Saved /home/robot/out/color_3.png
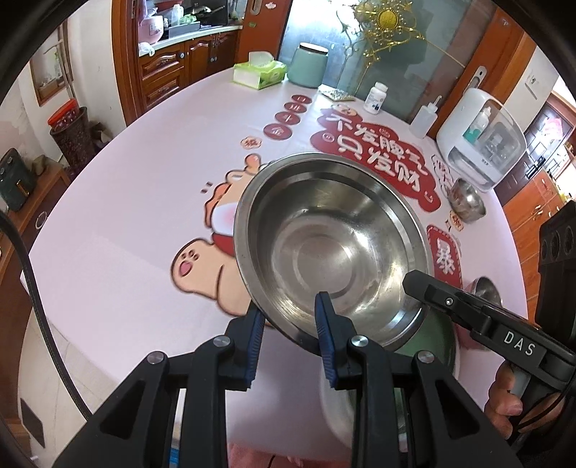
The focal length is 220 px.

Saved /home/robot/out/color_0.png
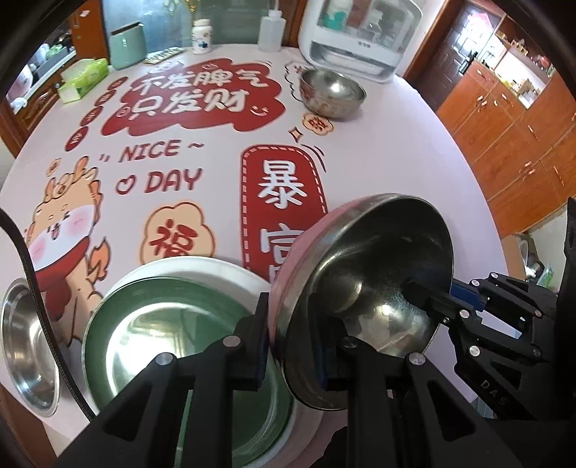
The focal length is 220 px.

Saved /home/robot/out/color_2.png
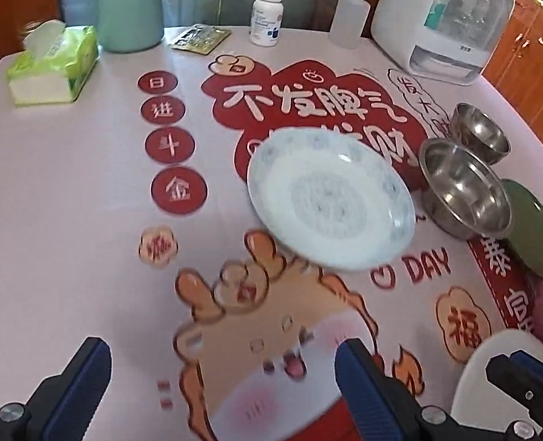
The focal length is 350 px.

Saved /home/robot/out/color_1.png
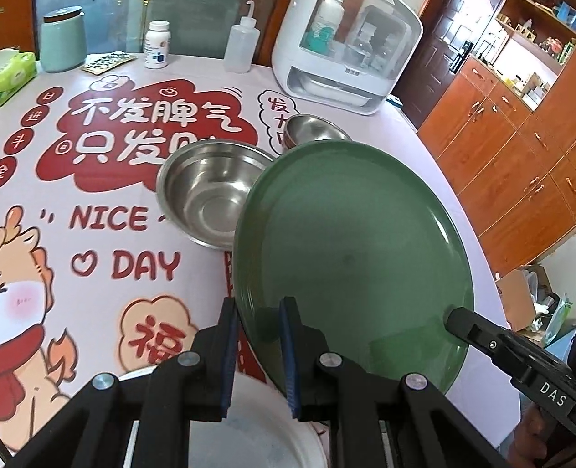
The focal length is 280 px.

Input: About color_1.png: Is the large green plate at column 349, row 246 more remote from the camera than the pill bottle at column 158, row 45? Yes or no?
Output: No.
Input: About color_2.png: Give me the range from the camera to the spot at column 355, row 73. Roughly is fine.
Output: 57 centimeters.
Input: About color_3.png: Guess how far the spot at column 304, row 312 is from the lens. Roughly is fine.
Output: 15 centimeters.
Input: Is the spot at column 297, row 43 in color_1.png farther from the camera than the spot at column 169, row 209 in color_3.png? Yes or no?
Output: Yes.
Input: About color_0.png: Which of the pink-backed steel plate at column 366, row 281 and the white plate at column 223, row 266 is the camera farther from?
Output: The white plate.
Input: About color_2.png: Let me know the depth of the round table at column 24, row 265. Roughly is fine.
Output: 25 centimeters.
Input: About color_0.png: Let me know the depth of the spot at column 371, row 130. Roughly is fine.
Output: 33 centimeters.
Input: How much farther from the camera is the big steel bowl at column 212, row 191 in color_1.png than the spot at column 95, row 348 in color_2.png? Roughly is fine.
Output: 23 centimeters.
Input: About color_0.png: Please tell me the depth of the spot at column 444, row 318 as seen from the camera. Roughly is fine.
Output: 11 centimeters.
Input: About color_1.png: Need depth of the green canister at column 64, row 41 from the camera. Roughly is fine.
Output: 32 centimeters.
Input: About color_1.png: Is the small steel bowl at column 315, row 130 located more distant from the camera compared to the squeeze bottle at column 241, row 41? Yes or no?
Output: No.
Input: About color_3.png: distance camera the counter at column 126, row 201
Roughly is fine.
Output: 26 centimeters.
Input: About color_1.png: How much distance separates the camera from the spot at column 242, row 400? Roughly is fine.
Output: 20 centimeters.
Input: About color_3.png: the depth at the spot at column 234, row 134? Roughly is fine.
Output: 36 centimeters.
